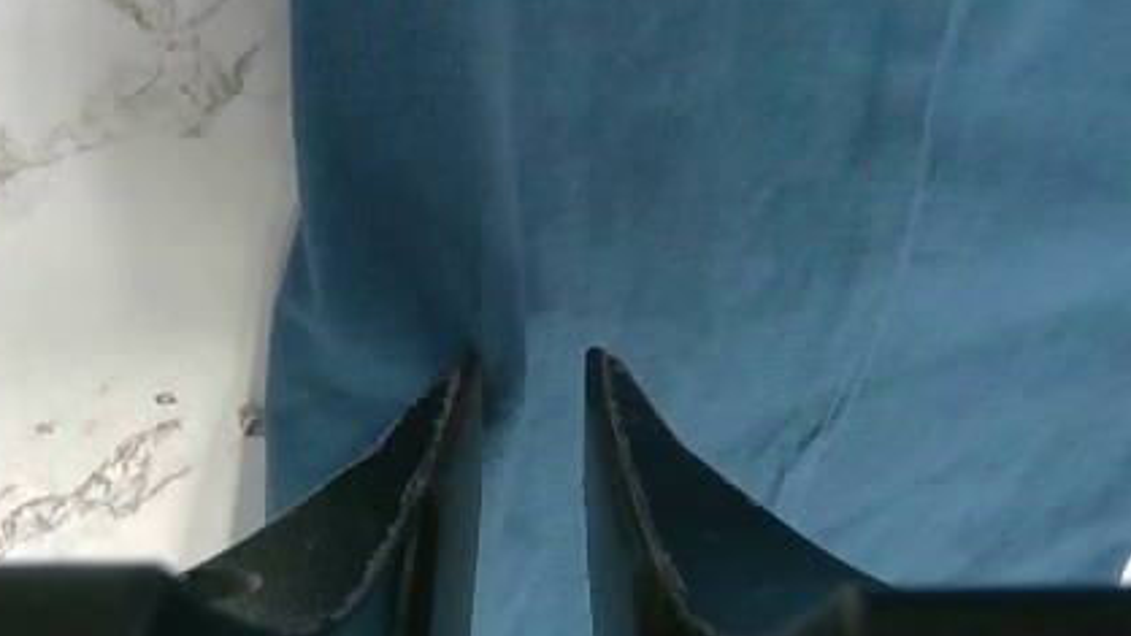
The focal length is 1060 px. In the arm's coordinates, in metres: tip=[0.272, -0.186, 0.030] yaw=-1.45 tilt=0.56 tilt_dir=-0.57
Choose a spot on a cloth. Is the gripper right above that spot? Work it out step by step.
Cloth: at (845, 9)
Spot straight below the gripper: (504, 350)
Offset right in the picture ≈ 0.055 m
Offset up in the picture ≈ 0.046 m
Picture right, in the arm's axes = (cos(yaw), sin(yaw)) = (cos(-1.45), sin(-1.45)) = (0.121, -0.993)
Picture up, in the arm's axes = (-sin(yaw), cos(yaw)) = (0.993, 0.121)
Move = offset right · picture right + offset up · picture up = 0.055 · (0.121, -0.993) + 0.046 · (0.993, 0.121) = (0.052, -0.049) m
New position = tip + move = (0.272, -0.186) + (0.052, -0.049) = (0.324, -0.235) m
Length of the move = √(0.052² + (-0.049)²) = 0.071 m
Lined up (within 0.02 m)? 0.071 ≥ 0.02, so no
